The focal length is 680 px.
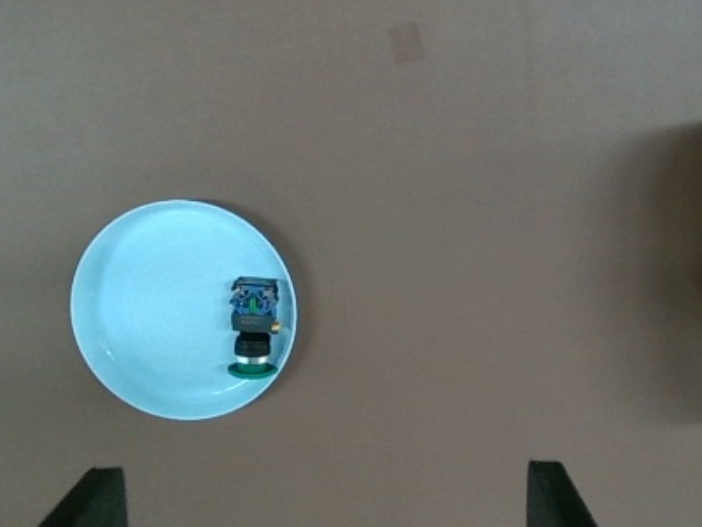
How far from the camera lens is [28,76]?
0.542 meters

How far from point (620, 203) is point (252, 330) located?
0.314 metres

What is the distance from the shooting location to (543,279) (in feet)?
1.832

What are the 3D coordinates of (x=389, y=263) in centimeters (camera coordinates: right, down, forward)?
(3.2, -0.1, 56.1)

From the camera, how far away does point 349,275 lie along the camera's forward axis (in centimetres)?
56.5

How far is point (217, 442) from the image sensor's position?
1.968 feet

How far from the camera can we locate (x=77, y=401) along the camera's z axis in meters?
0.598

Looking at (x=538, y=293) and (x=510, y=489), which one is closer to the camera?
(x=538, y=293)

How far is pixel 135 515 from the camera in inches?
24.30

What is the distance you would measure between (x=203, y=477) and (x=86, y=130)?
311 mm

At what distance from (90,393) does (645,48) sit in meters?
0.541

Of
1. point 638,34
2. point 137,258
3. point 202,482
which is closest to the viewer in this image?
point 638,34

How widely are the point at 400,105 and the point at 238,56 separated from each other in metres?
0.134

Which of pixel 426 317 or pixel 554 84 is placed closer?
pixel 554 84

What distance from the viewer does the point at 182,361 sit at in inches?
22.99

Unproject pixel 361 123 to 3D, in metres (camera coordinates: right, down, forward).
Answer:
(0.009, -0.112, 0.538)

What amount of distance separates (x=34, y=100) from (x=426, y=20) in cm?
32.1

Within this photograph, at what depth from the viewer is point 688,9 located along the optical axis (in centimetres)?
50.9

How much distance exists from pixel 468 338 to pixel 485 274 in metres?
0.057

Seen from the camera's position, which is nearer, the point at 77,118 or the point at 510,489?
the point at 77,118

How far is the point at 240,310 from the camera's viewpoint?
54.7cm

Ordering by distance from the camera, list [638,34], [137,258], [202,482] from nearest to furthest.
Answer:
[638,34] < [137,258] < [202,482]

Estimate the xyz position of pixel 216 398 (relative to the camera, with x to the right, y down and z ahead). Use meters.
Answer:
(-0.113, 0.112, 0.581)
